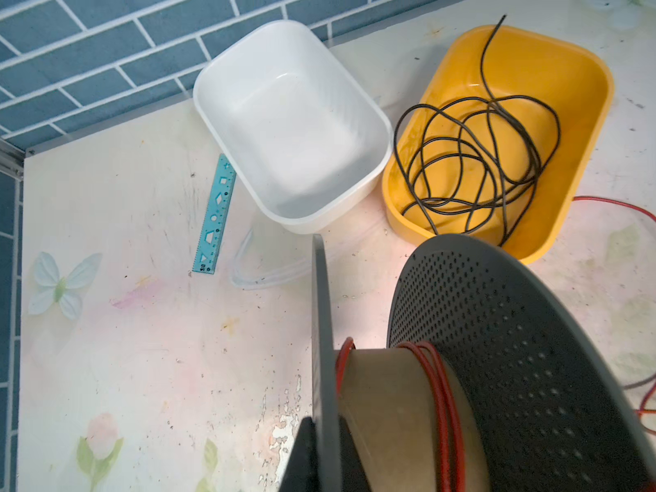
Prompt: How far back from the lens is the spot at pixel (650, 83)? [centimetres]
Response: 36.0 cm

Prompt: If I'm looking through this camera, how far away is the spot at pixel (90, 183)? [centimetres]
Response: 41.1 cm

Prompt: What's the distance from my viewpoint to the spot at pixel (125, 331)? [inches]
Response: 13.3 in

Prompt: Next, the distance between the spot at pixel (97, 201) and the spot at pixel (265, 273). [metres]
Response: 0.280 m

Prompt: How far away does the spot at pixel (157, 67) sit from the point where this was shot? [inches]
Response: 16.8 in

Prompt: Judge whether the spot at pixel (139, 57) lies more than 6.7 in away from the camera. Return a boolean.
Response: true

